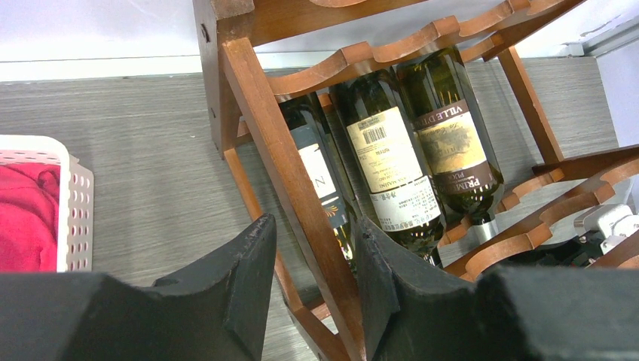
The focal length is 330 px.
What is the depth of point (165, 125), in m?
0.354
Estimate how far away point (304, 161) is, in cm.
30.0
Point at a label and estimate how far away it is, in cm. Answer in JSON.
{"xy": [378, 133], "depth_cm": 33.1}
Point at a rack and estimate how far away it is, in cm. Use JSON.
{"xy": [240, 24], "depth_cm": 12.4}
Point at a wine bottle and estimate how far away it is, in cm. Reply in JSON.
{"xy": [302, 113], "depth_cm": 30.4}
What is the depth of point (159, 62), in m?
0.371
